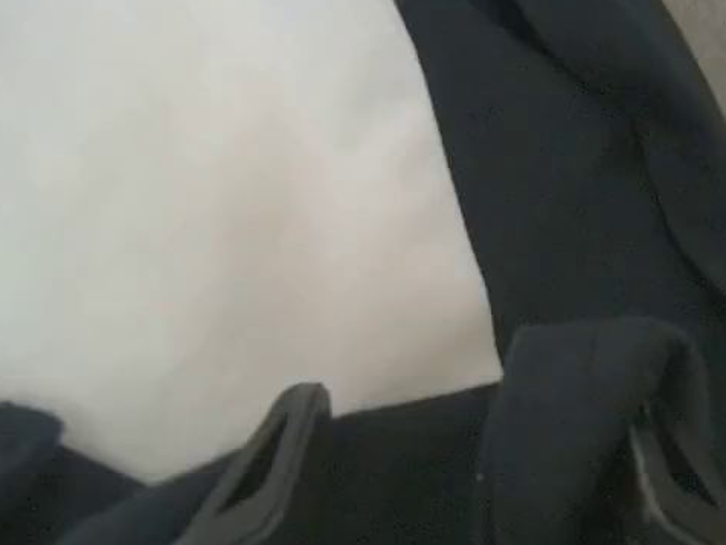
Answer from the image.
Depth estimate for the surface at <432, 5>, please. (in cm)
~17.3 centimeters

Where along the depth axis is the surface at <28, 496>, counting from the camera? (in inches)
~4.8 inches

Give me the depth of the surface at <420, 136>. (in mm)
~158 millimeters

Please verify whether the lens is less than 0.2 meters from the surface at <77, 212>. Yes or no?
yes

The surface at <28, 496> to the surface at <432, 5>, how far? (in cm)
~12.7 centimeters

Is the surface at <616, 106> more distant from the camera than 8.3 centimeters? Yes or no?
yes

